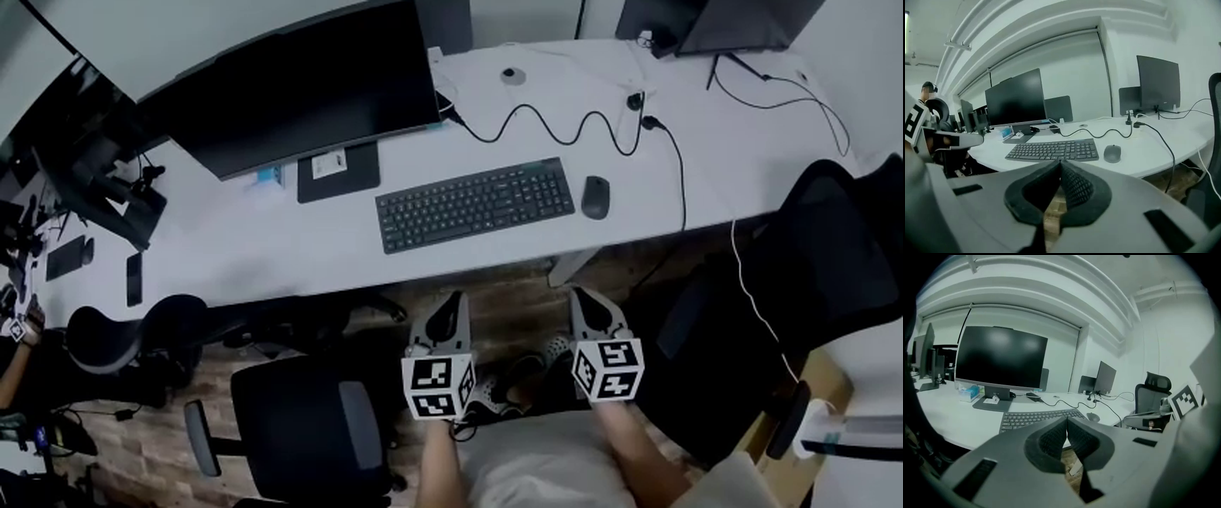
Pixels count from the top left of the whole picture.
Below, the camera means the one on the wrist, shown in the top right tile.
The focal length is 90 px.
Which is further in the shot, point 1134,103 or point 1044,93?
point 1044,93

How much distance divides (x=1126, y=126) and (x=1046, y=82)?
94.2cm

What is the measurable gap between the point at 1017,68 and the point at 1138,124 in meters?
1.428

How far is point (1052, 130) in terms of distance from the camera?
654 mm

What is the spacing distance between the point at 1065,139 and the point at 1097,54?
37.90 inches

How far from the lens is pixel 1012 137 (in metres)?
0.632

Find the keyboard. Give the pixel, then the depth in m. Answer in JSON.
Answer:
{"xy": [1054, 149], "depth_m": 0.386}

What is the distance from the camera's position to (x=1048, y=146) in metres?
0.410

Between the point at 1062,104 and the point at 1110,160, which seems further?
the point at 1062,104

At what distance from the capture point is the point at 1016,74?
1019 mm

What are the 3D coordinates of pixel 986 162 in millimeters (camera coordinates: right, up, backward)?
(-397, -197, -363)

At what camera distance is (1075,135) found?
534 millimetres

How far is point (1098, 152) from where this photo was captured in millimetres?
339

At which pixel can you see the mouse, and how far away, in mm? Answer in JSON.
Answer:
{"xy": [1112, 154], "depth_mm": 282}

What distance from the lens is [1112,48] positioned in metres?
0.546

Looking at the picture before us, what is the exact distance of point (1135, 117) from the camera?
0.623 meters

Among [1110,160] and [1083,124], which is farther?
[1083,124]

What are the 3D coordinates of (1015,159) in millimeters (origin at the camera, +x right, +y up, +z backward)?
(-212, -152, -364)

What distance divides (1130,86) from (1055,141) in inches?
30.75
